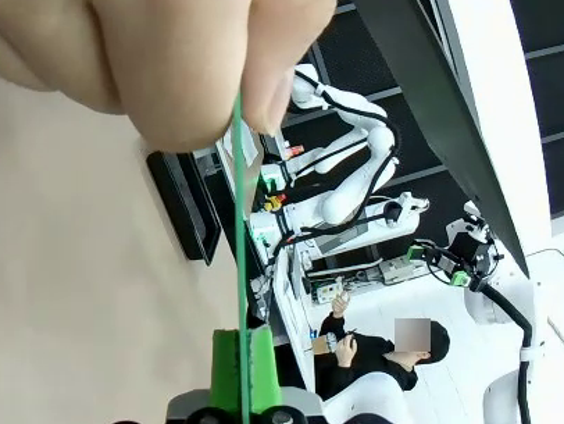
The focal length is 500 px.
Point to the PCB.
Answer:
[241, 231]

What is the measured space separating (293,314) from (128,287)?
1843 mm

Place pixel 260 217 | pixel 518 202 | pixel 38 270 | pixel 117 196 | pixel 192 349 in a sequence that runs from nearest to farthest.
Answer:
1. pixel 38 270
2. pixel 117 196
3. pixel 192 349
4. pixel 260 217
5. pixel 518 202

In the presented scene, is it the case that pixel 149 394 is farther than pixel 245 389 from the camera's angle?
Yes

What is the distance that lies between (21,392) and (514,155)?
4516 mm

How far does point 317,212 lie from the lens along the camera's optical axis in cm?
202.2

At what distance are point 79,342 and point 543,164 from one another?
462.0cm

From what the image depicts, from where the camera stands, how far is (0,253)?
0.32 m

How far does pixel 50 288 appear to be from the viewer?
0.36 meters

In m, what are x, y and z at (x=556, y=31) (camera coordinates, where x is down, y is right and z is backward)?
(-1.547, 2.374, -3.709)

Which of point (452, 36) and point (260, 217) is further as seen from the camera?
point (452, 36)

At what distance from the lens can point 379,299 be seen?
470.6 cm

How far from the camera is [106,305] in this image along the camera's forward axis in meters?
0.44

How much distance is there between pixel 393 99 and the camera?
4.45 meters

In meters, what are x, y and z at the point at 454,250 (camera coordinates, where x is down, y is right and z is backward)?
(0.072, 0.327, -0.913)

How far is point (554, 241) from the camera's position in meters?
4.34

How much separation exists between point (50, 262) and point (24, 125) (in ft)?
0.39

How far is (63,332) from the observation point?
14.30 inches
